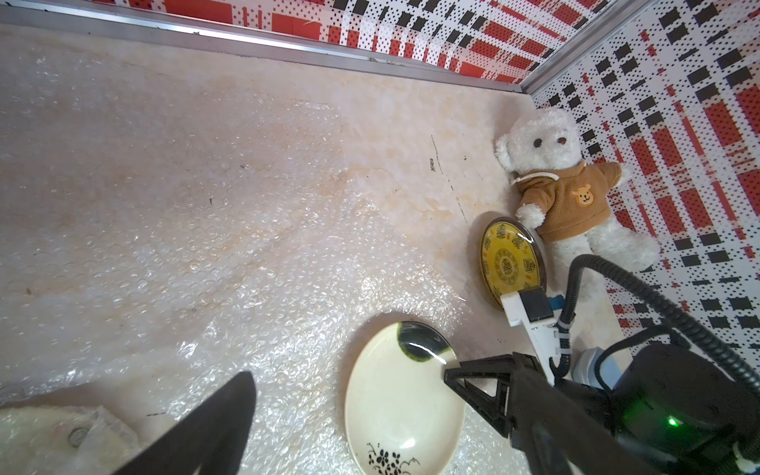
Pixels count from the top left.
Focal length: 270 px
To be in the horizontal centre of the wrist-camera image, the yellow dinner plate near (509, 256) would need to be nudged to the left.
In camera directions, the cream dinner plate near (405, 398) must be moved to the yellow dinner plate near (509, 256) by 184 millimetres right, 138 millimetres up and 143 millimetres forward.
